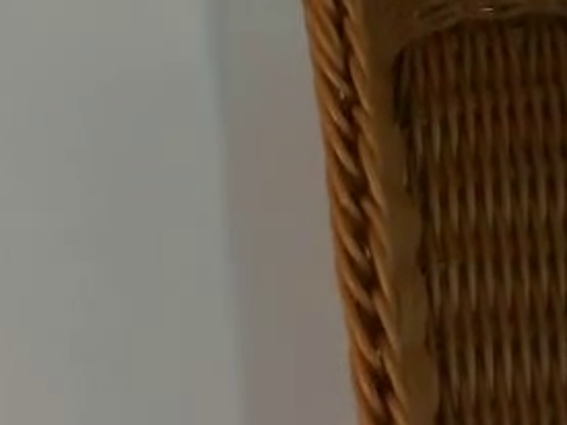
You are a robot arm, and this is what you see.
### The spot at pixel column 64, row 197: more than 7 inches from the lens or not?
Yes

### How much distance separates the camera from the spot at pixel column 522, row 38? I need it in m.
It's 0.399 metres away.

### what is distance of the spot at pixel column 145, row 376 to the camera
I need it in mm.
Somewhere near 366 millimetres.

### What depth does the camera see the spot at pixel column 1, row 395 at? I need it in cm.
Roughly 36.2 centimetres.

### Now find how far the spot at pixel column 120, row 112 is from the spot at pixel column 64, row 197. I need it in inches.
Around 1.2 inches, point to point.

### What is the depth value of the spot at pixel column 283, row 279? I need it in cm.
Estimated at 37.7 centimetres.

